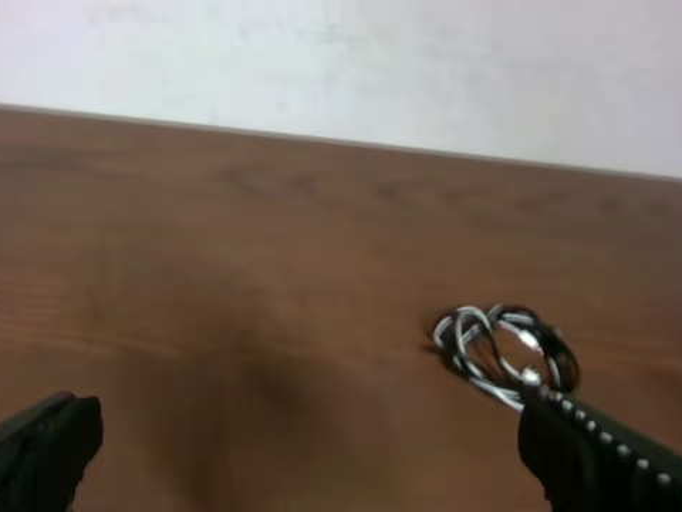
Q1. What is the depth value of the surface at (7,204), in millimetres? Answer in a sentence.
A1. From the viewpoint of this photo, the surface at (7,204) is 460 millimetres away.

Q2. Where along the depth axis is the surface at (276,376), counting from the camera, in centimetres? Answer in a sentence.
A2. The estimated depth of the surface at (276,376) from the camera is 39.8 centimetres.

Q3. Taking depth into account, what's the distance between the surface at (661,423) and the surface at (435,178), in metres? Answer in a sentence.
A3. The distance from the surface at (661,423) to the surface at (435,178) is 0.365 metres.

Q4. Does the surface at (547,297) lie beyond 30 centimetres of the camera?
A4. Yes.

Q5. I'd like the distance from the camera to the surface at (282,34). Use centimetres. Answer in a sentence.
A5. The depth of the surface at (282,34) is 53.1 centimetres.

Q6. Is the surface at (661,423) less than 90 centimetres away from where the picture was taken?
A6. Yes.

